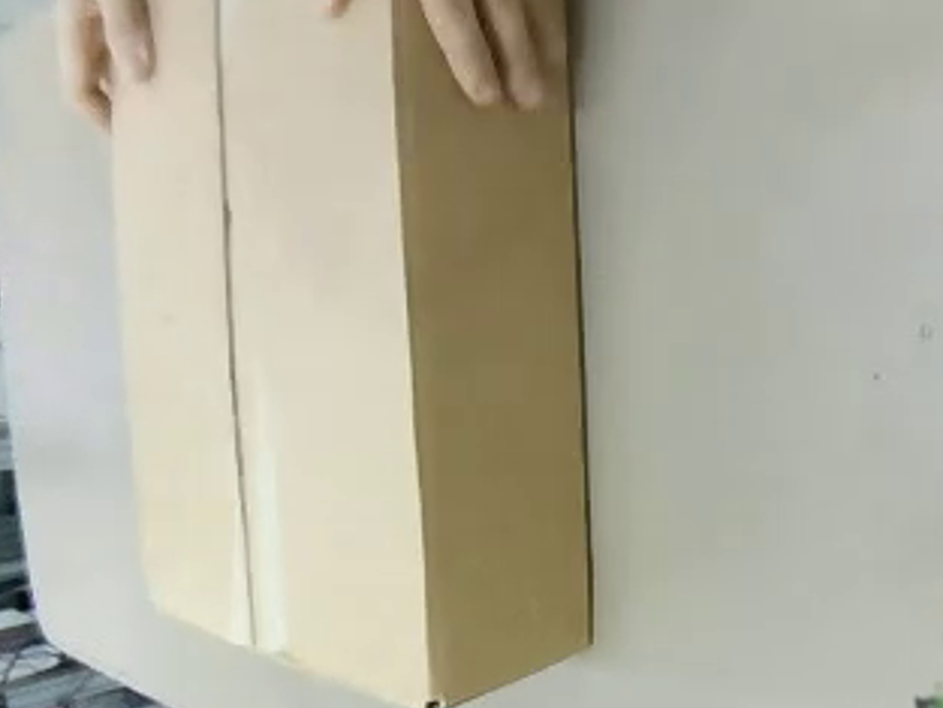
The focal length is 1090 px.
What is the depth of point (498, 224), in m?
0.45
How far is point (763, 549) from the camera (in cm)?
44.2
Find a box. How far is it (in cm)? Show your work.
Pixel: (347, 239)
Endpoints: (336, 20), (365, 691)
Span in the image = √((365 − 336)² + (691 − 20)²) = 672 px
Real span ≈ 28.6 cm
Depth = focal length × real span ÷ span in the image = 1090 × 28.6 ÷ 672 = 46.4 cm
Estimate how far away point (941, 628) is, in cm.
39.5
